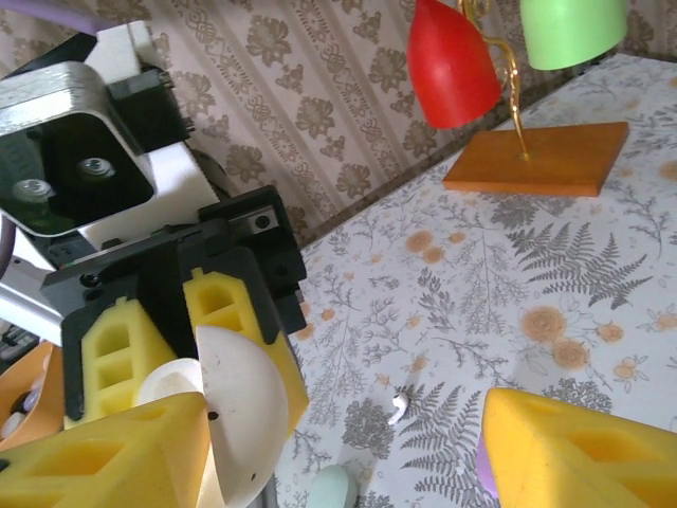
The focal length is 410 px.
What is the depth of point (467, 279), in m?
0.492
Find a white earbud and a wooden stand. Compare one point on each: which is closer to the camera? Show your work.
White earbud: pixel (400, 401), depth ~ 41.3 cm
Wooden stand: pixel (569, 161), depth ~ 51.8 cm
Comparison: 41.3 < 51.8
Closer to the camera: white earbud
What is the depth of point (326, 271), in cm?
64.4
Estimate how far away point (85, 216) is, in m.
0.131
